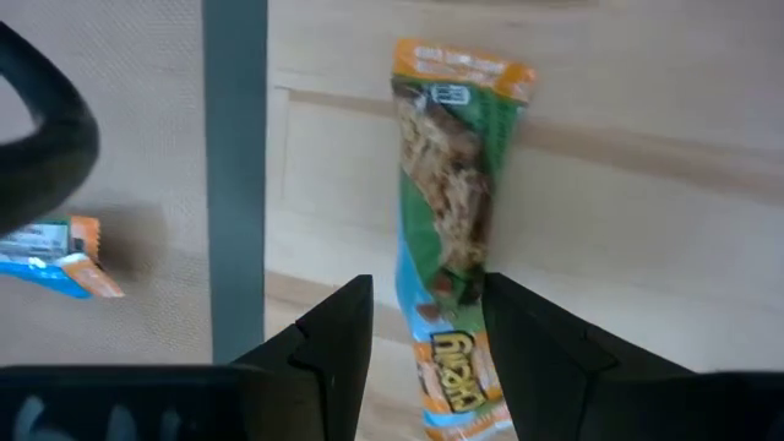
From the tips of the fingers, how far forward along the approach axis is the green-and-orange granola bar @ (447, 210)? Roughly is fine. Reply in plain English.
Roughly 0.01 m ahead of the tips.
Determine the vertical component, in the gripper camera image, of the green-and-orange granola bar @ (447, 210)'s offset from the gripper's pointing line. Roughly is fine. Reply in plain English.
Nudge it 0.02 m up.
